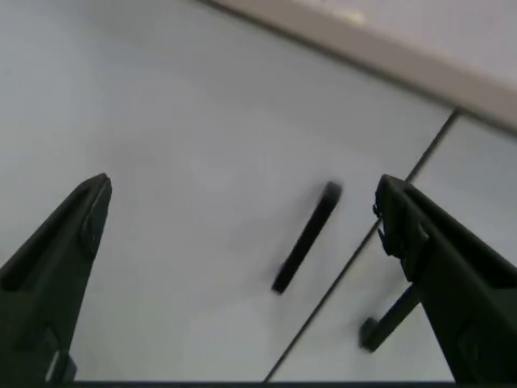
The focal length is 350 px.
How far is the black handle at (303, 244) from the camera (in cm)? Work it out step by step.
Actual size ≈ 10.1 cm
Edge pixels: (277, 292), (338, 182)
Size in pixels = √((338 − 277)² + (292 − 182)²) = 126 px
Depth = focal length × actual size ÷ size in pixels = 350 × 10.1 ÷ 126 = 28.1 cm
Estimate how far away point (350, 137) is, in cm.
24.5
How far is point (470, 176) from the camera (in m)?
0.231
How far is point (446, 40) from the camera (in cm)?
20.4
